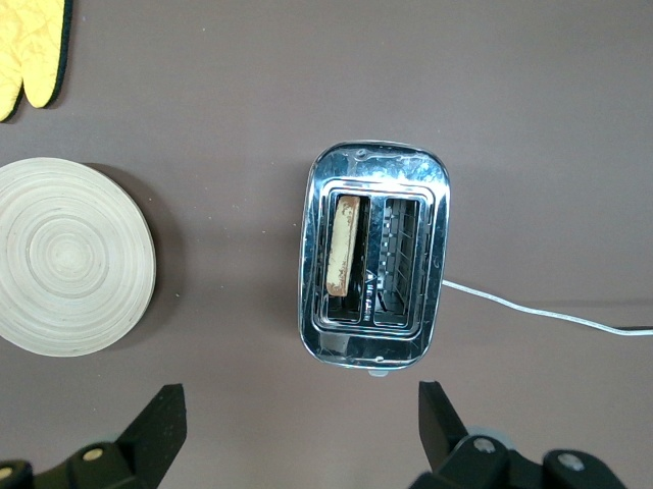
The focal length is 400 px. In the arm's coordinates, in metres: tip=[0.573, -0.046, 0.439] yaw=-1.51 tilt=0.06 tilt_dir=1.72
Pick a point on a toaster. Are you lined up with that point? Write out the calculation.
Toaster: at (373, 264)
Going straight down, the gripper lands at: (330, 271)
Offset right in the picture ≈ 0.047 m
Offset up in the picture ≈ 0.007 m
Picture right, in the arm's axes = (cos(yaw), sin(yaw)) = (cos(-1.51), sin(-1.51)) = (0.061, -0.998)
Picture up, in the arm's axes = (-sin(yaw), cos(yaw)) = (0.998, 0.061)
Move = offset right · picture right + offset up · picture up = 0.047 · (0.061, -0.998) + 0.007 · (0.998, 0.061) = (0.010, -0.046) m
Target = tip + move = (0.573, -0.046) + (0.010, -0.046) = (0.583, -0.092) m
Distance to move = √(0.010² + (-0.046)²) = 0.047 m
Lined up (within 0.02 m)? 0.047 ≥ 0.02, so no
